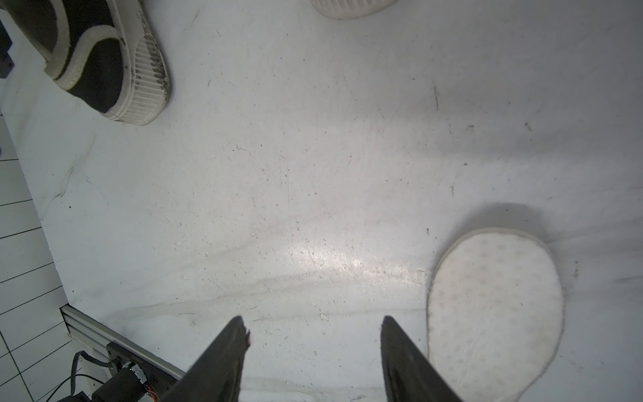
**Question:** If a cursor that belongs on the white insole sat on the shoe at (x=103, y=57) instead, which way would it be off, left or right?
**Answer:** left

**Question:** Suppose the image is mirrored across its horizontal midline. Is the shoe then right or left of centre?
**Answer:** left

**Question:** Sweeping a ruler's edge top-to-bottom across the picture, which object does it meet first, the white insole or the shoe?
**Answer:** the shoe

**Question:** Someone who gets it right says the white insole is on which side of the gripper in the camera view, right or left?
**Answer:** right

